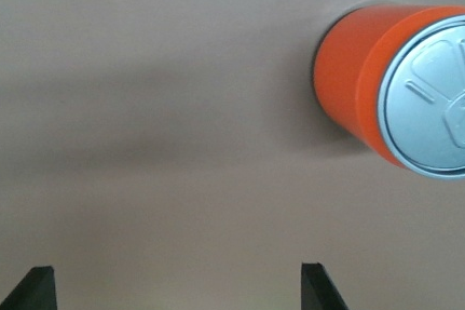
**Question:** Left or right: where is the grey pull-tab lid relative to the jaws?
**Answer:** right

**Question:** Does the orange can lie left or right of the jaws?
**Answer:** right

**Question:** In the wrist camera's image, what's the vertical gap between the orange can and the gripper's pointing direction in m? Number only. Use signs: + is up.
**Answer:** +0.062

